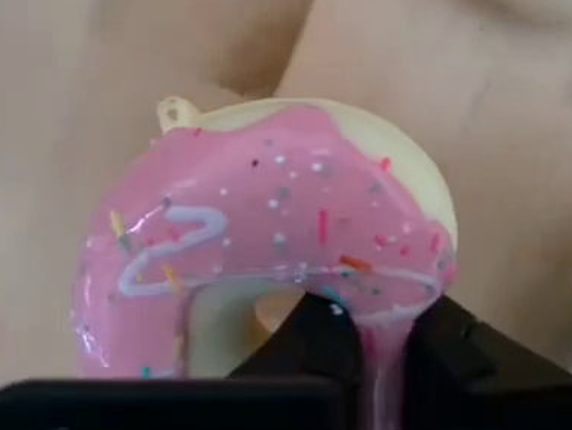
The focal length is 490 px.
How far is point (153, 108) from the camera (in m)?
0.124
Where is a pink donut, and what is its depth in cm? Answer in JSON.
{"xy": [258, 201], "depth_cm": 7.9}
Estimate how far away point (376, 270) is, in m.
0.077
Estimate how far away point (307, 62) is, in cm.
12.3
